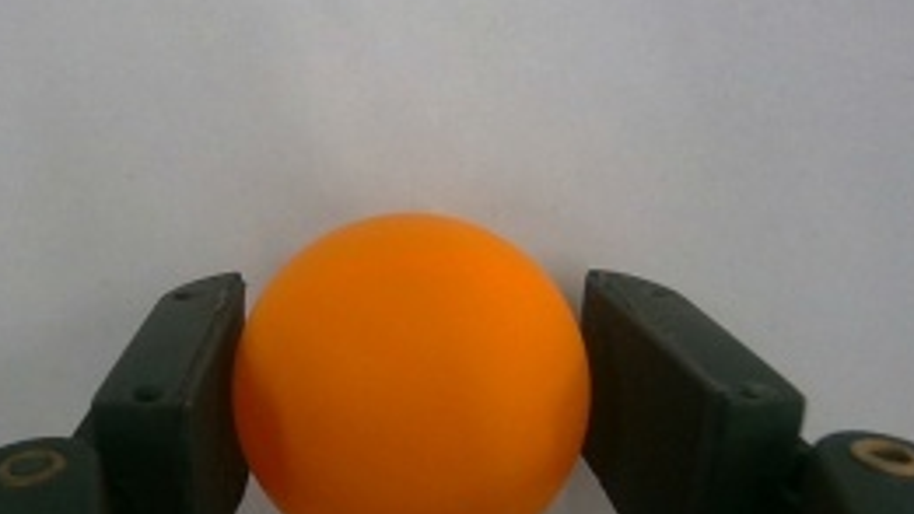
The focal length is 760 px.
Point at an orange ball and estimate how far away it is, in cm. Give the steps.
Position in the image: (414, 389)
Edges: (236, 391), (590, 391)
Span in the image = 590 − 236 = 354 px
Real span ≈ 3.7 cm
Distance from the camera = focal length × real span ÷ span in the image = 760 × 3.7 ÷ 354 = 7.9 cm
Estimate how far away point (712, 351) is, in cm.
7.5
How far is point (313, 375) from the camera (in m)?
0.076
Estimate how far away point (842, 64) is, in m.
0.107
